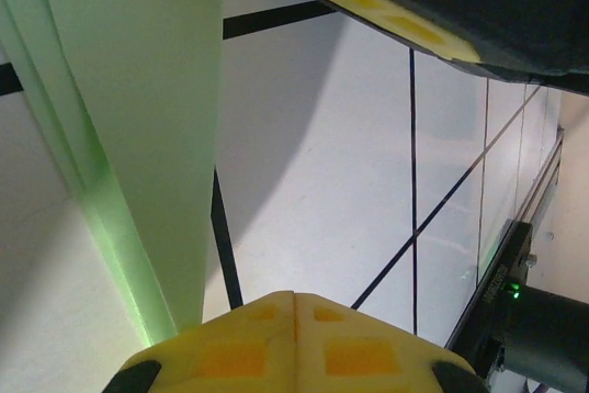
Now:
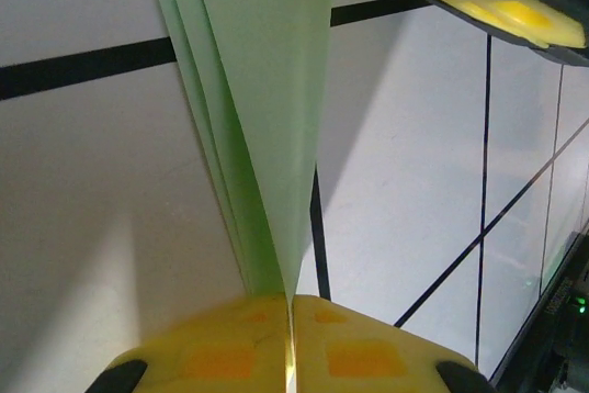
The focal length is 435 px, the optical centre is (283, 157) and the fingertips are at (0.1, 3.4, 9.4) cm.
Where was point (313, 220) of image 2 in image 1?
[220, 246]
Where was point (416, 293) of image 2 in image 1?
[355, 294]
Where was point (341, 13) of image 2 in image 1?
[242, 23]
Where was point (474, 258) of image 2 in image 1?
[408, 258]
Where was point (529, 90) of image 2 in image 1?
[456, 86]
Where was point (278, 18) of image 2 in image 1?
[158, 33]
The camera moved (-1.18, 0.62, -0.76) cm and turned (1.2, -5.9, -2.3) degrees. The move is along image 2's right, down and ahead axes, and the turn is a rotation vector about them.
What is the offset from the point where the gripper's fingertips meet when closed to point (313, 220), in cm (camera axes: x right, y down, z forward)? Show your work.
In image 1: (220, 246)
Lens distortion: small
With the camera's turn undone = (220, 246) rotated by (-1.2, 5.9, 2.3) degrees = (261, 253)
Disparity in x = 261 - 313 = -52 px
Pixels from centre = 261 - 283 = -22 px
Depth = (focal length · move right - pixels from centre · move ahead) / disparity = (435 · (-1.18) - (-22) · (-0.76)) / (-52) = (-513.3 - 16.72) / (-52) = -530.02 / (-52) = 10.2 cm
Right of the camera = (x - centre x) · depth / focal length = (313 - 283) · 10.2 / 435 = 0.7 cm
Down from the camera = (y - centre y) · depth / focal length = (220 - 157) · 10.2 / 435 = 1.5 cm
Offset = (right, down, depth) - fingertips = (0.7, 1.5, 10.2) - (0.1, 3.4, 9.4) = (0.6, -1.9, 0.8) cm
Between the fingers? no
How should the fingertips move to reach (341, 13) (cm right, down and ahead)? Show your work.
In image 1: (242, 23)
Lens distortion: small
With the camera's turn undone = (242, 23) rotated by (-1.2, 5.9, 2.3) degrees = (292, 33)
Disparity in x = 292 - 341 = -49 px
Pixels from centre = 292 - 283 = 9 px
Depth = (focal length · move right - pixels from centre · move ahead) / disparity = (435 · (-1.18) - 9 · (-0.76)) / (-49) = (-513.3 - (-6.84)) / (-49) = -506.46 / (-49) = 10.3 cm
Right of the camera = (x - centre x) · depth / focal length = (341 - 283) · 10.3 / 435 = 1.4 cm
Down from the camera = (y - centre y) · depth / focal length = (13 - 157) · 10.3 / 435 = -3.4 cm
Offset = (right, down, depth) - fingertips = (1.4, -3.4, 10.3) - (0.1, 3.4, 9.4) = (1.3, -6.8, 0.9) cm
Between the fingers? no
